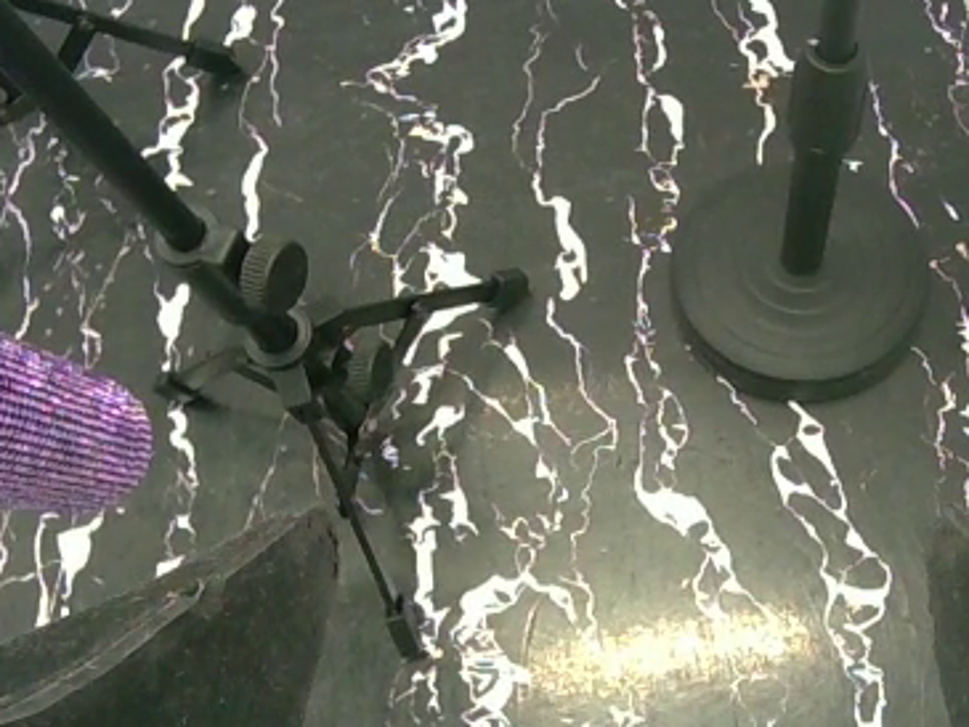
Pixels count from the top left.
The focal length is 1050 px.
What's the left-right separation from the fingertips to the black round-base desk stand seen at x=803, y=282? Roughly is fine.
The side-to-side move that centers the gripper on the black round-base desk stand seen at x=803, y=282 is 3 in to the right.

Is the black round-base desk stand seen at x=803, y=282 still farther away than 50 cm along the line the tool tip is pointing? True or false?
False

